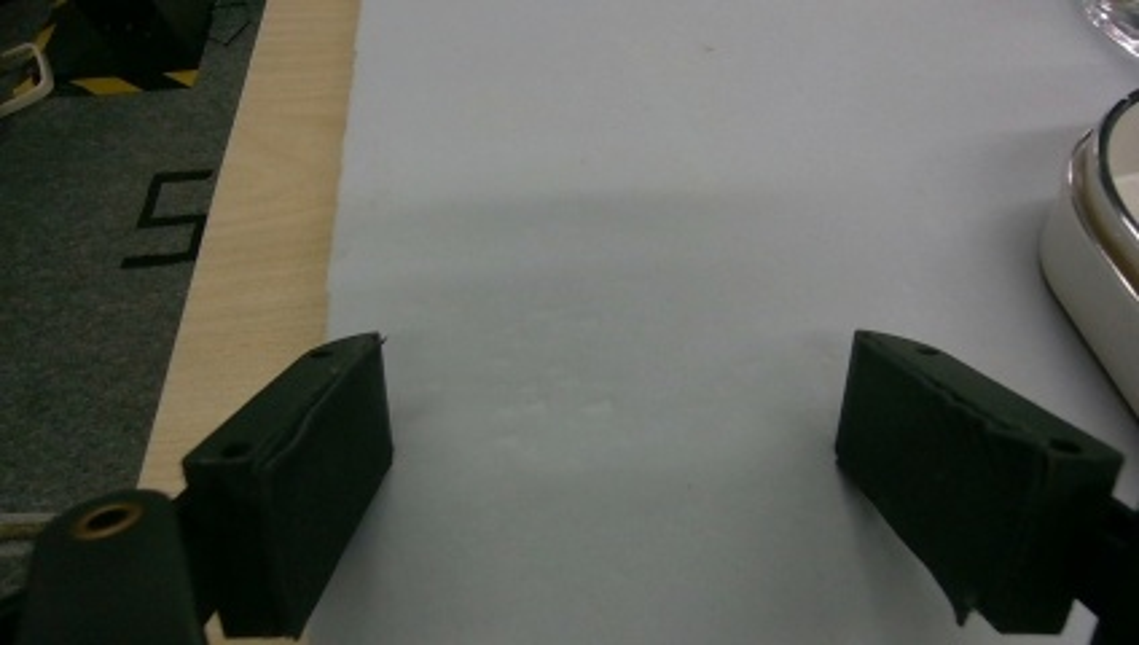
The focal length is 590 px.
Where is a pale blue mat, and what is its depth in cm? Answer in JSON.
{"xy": [646, 173], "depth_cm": 13.5}
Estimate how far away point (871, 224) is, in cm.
12.6
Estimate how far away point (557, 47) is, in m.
0.157
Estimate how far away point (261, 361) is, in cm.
13.1
